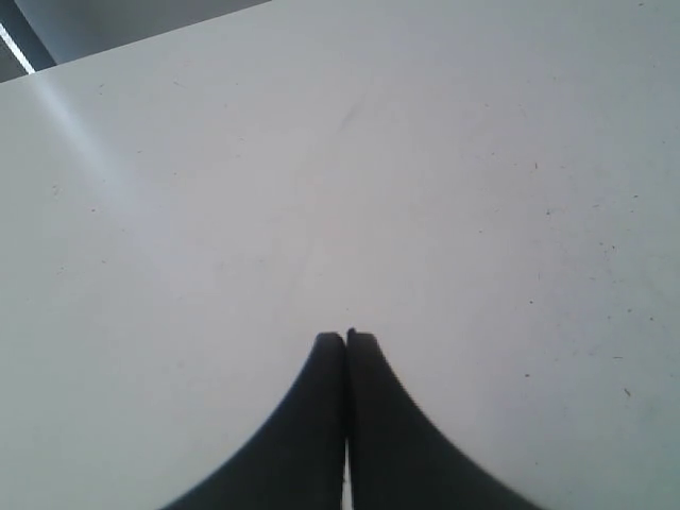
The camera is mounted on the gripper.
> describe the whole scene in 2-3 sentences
A plain, pale surface fills most of the view, with small dark specks scattered over it, mainly on the right. Two dark gripper fingers reach in from the bottom and meet at their tips, and no loose objects are set out on the surface. Beyond its edge at the top left there is a grey area and a bright strip.
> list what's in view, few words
pale speckled surface, dark gripper fingers
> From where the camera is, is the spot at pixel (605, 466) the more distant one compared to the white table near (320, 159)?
no
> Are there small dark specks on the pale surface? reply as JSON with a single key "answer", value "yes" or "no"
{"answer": "yes"}
